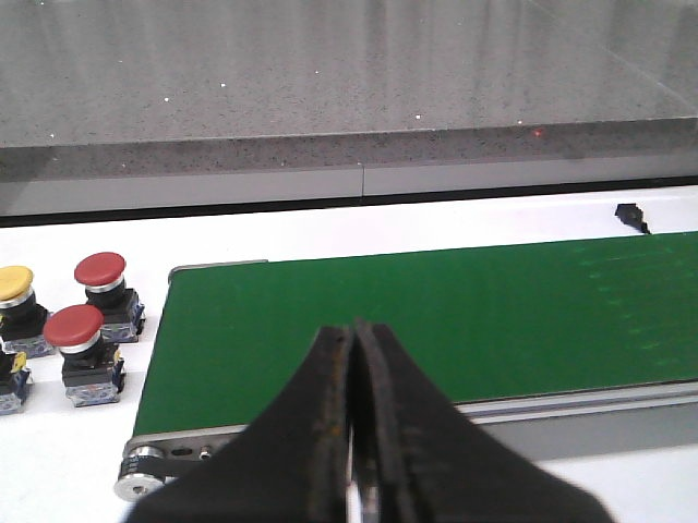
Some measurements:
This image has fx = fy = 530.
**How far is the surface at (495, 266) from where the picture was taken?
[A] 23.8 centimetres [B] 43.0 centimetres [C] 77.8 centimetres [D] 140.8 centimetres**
B

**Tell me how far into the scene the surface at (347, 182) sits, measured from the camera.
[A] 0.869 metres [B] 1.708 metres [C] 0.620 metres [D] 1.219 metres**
C

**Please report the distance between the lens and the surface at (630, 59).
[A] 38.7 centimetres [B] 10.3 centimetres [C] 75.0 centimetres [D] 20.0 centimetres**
C

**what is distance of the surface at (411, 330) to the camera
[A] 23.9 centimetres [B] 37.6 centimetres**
B

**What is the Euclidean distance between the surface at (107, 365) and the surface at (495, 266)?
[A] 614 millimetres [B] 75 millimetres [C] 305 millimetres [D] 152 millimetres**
C

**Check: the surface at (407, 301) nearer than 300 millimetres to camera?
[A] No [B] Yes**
A

